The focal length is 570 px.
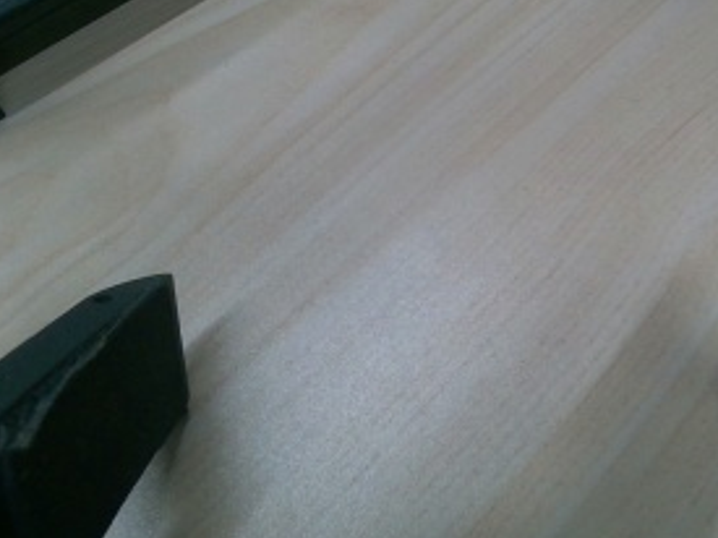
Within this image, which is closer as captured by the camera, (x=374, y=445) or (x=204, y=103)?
(x=374, y=445)

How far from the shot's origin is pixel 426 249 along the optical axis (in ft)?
0.44

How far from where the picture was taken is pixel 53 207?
148 mm

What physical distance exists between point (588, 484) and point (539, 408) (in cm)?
1.7

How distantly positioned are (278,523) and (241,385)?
2.9cm

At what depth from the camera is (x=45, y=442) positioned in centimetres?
6.3

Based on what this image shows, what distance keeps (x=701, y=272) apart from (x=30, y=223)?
16.2cm

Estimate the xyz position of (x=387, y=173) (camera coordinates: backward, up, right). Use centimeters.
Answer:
(-14.4, 2.4, 0.8)

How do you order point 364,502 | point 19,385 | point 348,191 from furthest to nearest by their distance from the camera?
point 348,191, point 364,502, point 19,385

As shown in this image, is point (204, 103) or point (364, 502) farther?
point (204, 103)

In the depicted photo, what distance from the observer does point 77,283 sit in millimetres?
138

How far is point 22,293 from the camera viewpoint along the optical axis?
5.44 inches

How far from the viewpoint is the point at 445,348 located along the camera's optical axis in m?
0.12

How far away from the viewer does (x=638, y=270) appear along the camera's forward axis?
12.7 cm

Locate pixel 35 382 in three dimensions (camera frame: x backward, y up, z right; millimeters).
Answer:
(-64, -12, -35)

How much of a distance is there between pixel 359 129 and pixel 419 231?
3.5 centimetres

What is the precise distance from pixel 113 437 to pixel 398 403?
59mm

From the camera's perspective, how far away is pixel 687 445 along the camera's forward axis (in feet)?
0.36

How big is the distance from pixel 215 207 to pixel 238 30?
64mm

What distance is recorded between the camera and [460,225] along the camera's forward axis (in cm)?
13.6

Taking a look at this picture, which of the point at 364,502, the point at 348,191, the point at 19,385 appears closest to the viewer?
the point at 19,385

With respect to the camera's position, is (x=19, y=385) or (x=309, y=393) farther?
(x=309, y=393)

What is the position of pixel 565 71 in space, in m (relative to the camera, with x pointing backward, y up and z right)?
(-0.156, 0.056, 0.059)
